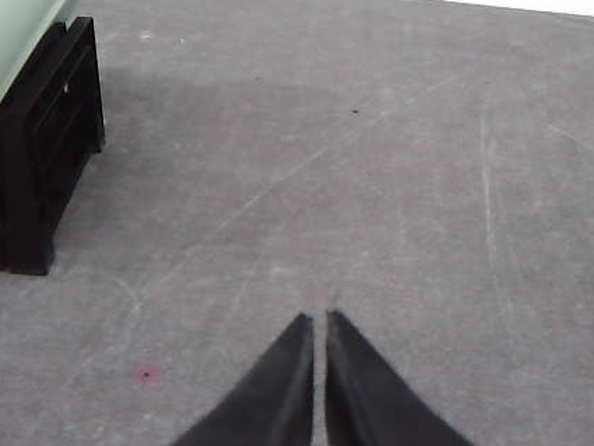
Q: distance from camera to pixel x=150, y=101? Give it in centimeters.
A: 43.3 cm
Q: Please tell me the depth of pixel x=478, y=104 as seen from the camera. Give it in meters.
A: 0.479 m
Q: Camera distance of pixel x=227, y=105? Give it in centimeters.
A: 43.9 cm
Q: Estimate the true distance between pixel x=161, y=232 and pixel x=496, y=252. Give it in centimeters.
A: 17.6 cm
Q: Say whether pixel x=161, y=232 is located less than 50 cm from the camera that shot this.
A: yep
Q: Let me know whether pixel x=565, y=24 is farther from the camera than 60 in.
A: nope
